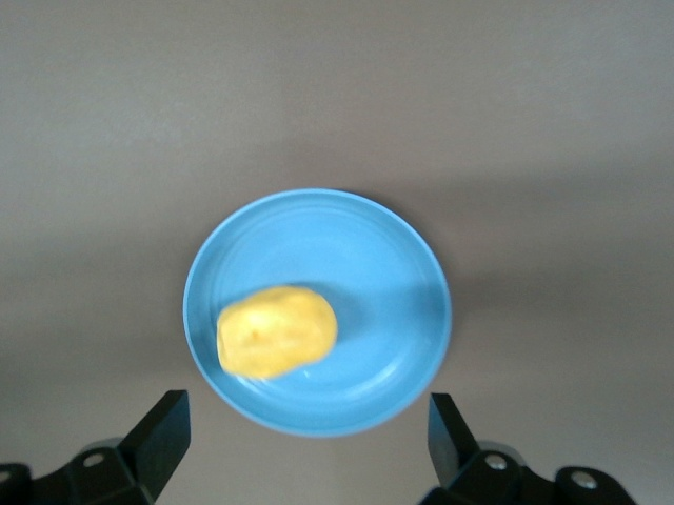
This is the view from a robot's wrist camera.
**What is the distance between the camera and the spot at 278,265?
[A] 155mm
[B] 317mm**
[B]

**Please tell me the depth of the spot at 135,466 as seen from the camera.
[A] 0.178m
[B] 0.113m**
[B]

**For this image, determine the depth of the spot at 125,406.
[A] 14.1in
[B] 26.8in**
[A]

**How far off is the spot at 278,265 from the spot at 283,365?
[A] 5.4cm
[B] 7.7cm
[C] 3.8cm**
[B]

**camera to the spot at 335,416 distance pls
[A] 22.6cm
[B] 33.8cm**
[B]

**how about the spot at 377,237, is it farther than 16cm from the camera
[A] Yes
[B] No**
[A]

